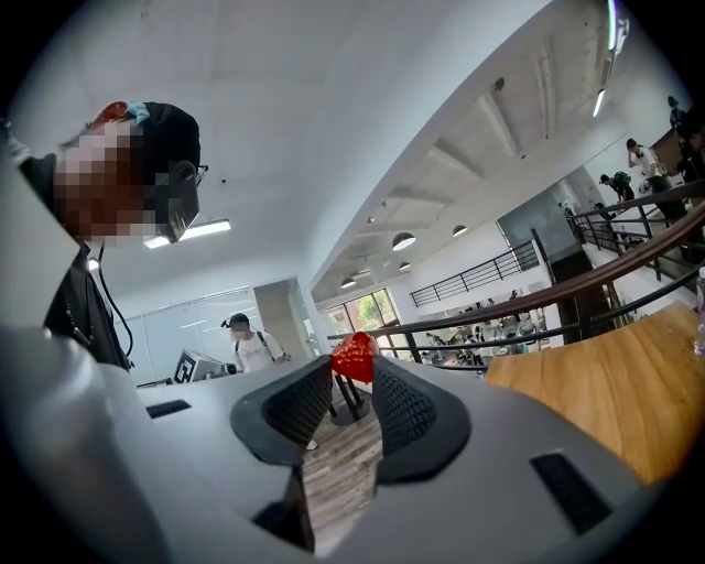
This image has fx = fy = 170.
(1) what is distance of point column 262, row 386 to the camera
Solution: The camera is 6.8 centimeters from point column 262, row 386.
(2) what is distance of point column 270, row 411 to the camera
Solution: The camera is 5.8 centimeters from point column 270, row 411.
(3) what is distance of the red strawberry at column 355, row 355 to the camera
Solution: The camera is 10.5 centimeters from the red strawberry at column 355, row 355.
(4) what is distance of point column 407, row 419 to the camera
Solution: The camera is 6.9 centimeters from point column 407, row 419.
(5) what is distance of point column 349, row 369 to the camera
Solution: The camera is 10.4 centimeters from point column 349, row 369.
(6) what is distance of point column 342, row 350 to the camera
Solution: The camera is 10.7 centimeters from point column 342, row 350.
